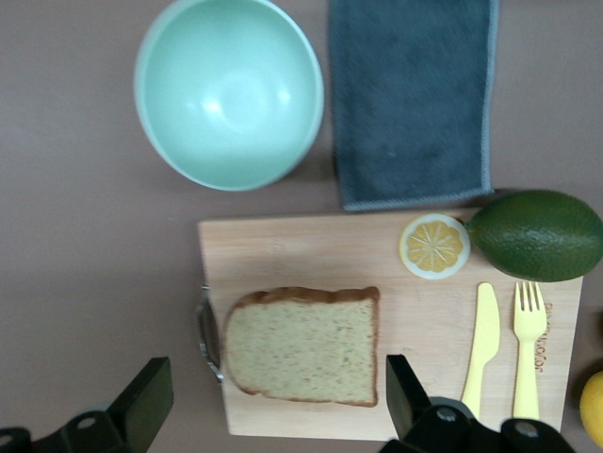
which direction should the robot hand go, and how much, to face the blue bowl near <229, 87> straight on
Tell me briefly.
That's 48 mm to the left and 157 mm up.
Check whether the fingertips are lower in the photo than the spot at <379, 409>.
No.
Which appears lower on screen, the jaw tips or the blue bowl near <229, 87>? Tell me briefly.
The jaw tips are lower in the camera image.
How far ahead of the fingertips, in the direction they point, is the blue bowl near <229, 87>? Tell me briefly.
Around 148 mm forward.
